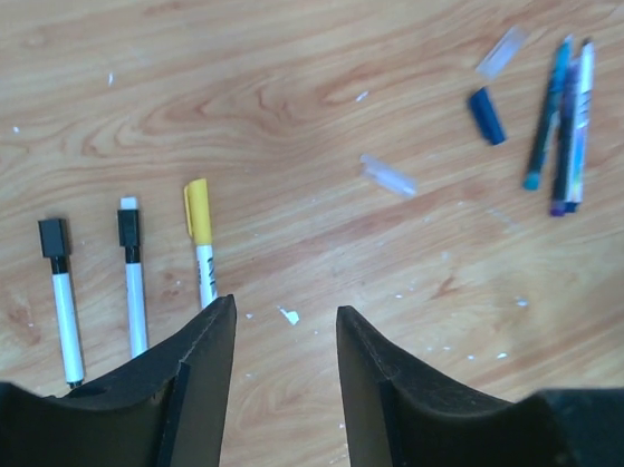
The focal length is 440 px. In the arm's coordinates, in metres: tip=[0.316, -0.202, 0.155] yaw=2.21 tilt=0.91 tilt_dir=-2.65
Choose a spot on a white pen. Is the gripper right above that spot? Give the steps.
White pen: at (51, 229)
Spot straight below the gripper: (248, 288)
Error right in the image ≈ -0.119 m
Error up in the image ≈ 0.035 m
Image right, in the arm's axes = (cos(yaw), sin(yaw)) = (cos(2.21), sin(2.21)) = (-0.597, 0.803)
Image up, in the arm's axes = (-sin(yaw), cos(yaw)) = (-0.803, -0.597)
Move = error right × image right + error up × image up = -0.119 × (-0.597, 0.803) + 0.035 × (-0.803, -0.597) = (0.043, -0.116) m
New position = tip + move = (0.316, -0.202) + (0.043, -0.116) = (0.359, -0.318) m
Distance to move = √(0.043² + (-0.116)²) = 0.124 m
Lined up (within 0.02 m)? 0.124 ≥ 0.02, so no
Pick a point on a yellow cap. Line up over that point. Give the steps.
Yellow cap: at (195, 190)
Spot straight below the gripper: (248, 288)
Error right in the image ≈ -0.035 m
Error up in the image ≈ 0.062 m
Image right, in the arm's axes = (cos(yaw), sin(yaw)) = (cos(2.21), sin(2.21)) = (-0.597, 0.803)
Image up, in the arm's axes = (-sin(yaw), cos(yaw)) = (-0.803, -0.597)
Move = error right × image right + error up × image up = -0.035 × (-0.597, 0.803) + 0.062 × (-0.803, -0.597) = (-0.029, -0.065) m
New position = tip + move = (0.316, -0.202) + (-0.029, -0.065) = (0.287, -0.267) m
Distance to move = √((-0.029)² + (-0.065)²) = 0.071 m
Lined up already (within 0.02 m)? 0.071 ≥ 0.02, so no
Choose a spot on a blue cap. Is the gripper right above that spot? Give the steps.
Blue cap: at (481, 106)
Spot straight below the gripper: (248, 288)
Error right in the image ≈ 0.163 m
Error up in the image ≈ 0.133 m
Image right, in the arm's axes = (cos(yaw), sin(yaw)) = (cos(2.21), sin(2.21)) = (-0.597, 0.803)
Image up, in the arm's axes = (-sin(yaw), cos(yaw)) = (-0.803, -0.597)
Move = error right × image right + error up × image up = 0.163 × (-0.597, 0.803) + 0.133 × (-0.803, -0.597) = (-0.204, 0.051) m
New position = tip + move = (0.316, -0.202) + (-0.204, 0.051) = (0.112, -0.151) m
Distance to move = √((-0.204)² + 0.051²) = 0.210 m
Lined up (within 0.02 m)? 0.210 ≥ 0.02, so no
